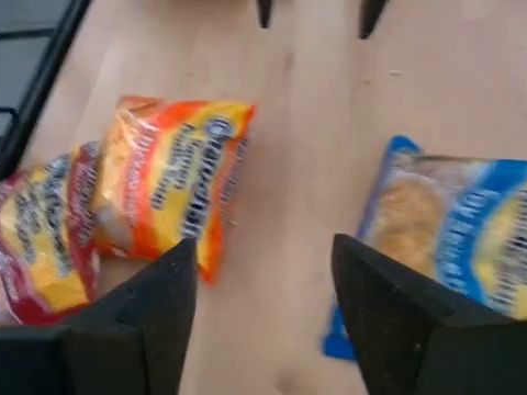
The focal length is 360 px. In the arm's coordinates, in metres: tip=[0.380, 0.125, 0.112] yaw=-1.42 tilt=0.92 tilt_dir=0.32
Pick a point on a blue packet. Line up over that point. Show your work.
Blue packet: pixel (493, 241)
Where the gripper would land: (291, 332)
Gap right in the image ≈ 0.105 m
Gap up in the image ≈ 0.033 m
Image right, in the arm's axes = (cos(yaw), sin(yaw)) = (cos(-1.42), sin(-1.42)) = (0.150, -0.989)
Image up, in the arm's axes = (-sin(yaw), cos(yaw)) = (0.989, 0.150)
Move = gap right · image right + gap up · image up = 0.105 · (0.150, -0.989) + 0.033 · (0.989, 0.150) = (0.048, -0.099) m
Target = tip + move = (0.380, 0.125) + (0.048, -0.099) = (0.428, 0.026) m
Length of the move = √(0.048² + (-0.099)²) = 0.110 m
Lined up before the move (within 0.02 m)? 0.110 ≥ 0.02, so no
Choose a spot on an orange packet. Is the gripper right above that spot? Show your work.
Orange packet: pixel (170, 180)
Where the gripper would land: (291, 332)
Gap right in the image ≈ -0.064 m
Gap up in the image ≈ 0.083 m
Image right, in the arm's axes = (cos(yaw), sin(yaw)) = (cos(-1.42), sin(-1.42)) = (0.150, -0.989)
Image up, in the arm's axes = (-sin(yaw), cos(yaw)) = (0.989, 0.150)
Move = gap right · image right + gap up · image up = -0.064 · (0.150, -0.989) + 0.083 · (0.989, 0.150) = (0.072, 0.076) m
Target = tip + move = (0.380, 0.125) + (0.072, 0.076) = (0.452, 0.201) m
Length of the move = √(0.072² + 0.076²) = 0.105 m
Lined up (within 0.02 m)? 0.105 ≥ 0.02, so no
